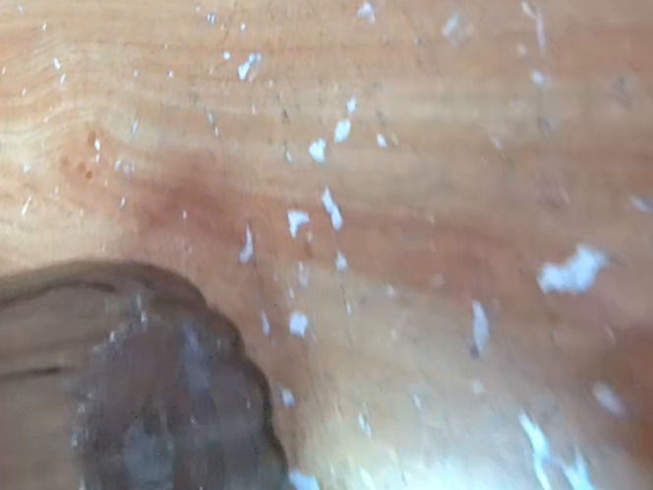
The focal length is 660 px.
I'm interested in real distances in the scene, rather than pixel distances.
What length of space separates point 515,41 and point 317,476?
0.099 meters

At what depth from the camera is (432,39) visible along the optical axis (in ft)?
0.451

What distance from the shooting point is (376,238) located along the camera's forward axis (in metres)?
0.147

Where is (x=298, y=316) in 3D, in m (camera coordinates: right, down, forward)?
(-0.008, 0.015, 0.161)

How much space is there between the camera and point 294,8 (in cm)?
16.1

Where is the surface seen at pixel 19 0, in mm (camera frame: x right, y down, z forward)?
(-126, -93, 250)

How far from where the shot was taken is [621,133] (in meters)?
0.116

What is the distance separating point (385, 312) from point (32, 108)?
171mm

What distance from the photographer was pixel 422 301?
0.460ft

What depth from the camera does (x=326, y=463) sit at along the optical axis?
6.17 inches

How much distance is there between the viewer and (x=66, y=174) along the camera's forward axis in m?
0.227

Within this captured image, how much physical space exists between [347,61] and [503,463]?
0.084 meters

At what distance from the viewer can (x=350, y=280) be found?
0.152m

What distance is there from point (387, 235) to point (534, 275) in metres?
0.032

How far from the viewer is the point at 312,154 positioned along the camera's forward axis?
0.517ft

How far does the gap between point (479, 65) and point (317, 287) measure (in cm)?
5.9

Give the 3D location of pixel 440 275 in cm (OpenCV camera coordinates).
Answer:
(2.2, 0.5, 13.8)
